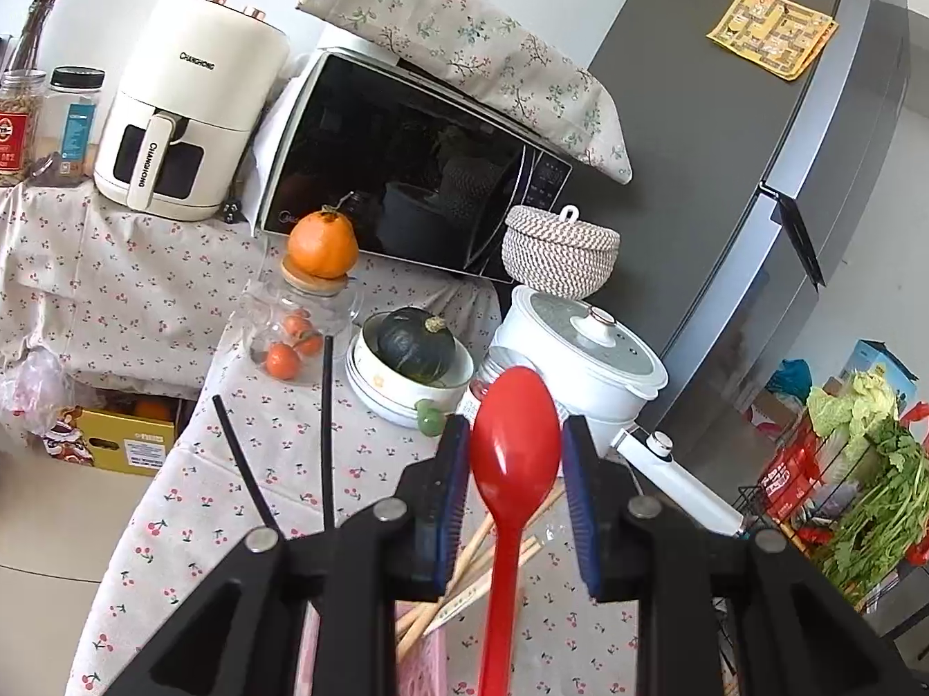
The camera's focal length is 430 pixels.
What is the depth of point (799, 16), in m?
0.53
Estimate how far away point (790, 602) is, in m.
0.05
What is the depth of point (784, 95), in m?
0.58
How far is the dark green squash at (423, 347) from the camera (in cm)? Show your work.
Real span ≈ 10.0 cm
Opposite edges: (378, 325), (452, 362)
Span in pixels = √((452 - 378)² + (362 - 325)²) = 83 px
Distance from the camera = focal length · real span / span in pixels = 430 · 10.0 / 83 = 51.8 cm
